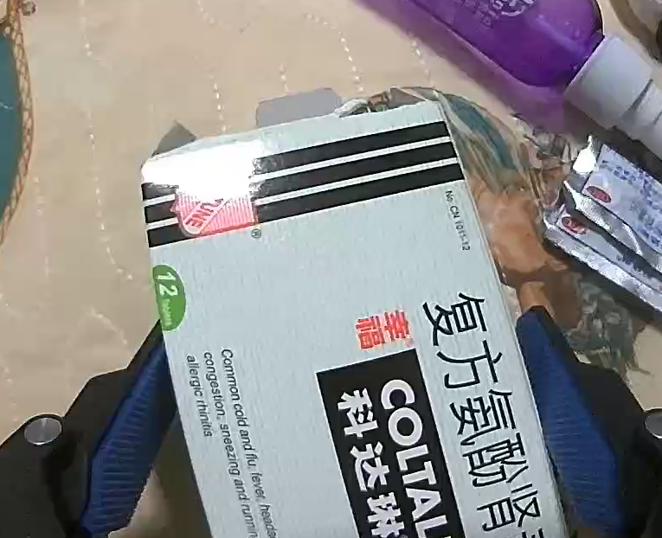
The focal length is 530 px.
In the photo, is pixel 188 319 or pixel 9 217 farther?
pixel 9 217

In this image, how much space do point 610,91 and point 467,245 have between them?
5.6cm

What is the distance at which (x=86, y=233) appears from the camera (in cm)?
13.1

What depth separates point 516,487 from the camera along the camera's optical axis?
0.305 feet

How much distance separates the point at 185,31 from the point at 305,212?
0.247 ft

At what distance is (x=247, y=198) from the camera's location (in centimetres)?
10.9

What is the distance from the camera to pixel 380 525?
0.303 ft

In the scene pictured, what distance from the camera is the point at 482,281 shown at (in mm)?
104

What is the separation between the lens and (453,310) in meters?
0.10

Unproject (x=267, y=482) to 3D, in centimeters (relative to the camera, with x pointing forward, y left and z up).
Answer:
(9.5, 1.2, -4.1)

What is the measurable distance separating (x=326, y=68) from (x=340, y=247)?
0.194 feet

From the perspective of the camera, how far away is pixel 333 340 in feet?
0.33

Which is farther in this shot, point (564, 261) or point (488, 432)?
point (564, 261)

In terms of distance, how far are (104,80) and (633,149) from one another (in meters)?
0.15

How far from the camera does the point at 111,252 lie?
5.12 inches

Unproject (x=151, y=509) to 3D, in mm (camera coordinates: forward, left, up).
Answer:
(117, 44, -60)

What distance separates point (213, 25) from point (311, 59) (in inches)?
1.26

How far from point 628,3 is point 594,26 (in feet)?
0.14

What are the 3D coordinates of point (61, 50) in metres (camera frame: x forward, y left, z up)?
(0.140, 0.085, 0.064)

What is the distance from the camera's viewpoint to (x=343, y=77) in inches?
5.39

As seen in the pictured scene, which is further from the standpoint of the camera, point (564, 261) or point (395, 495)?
point (564, 261)
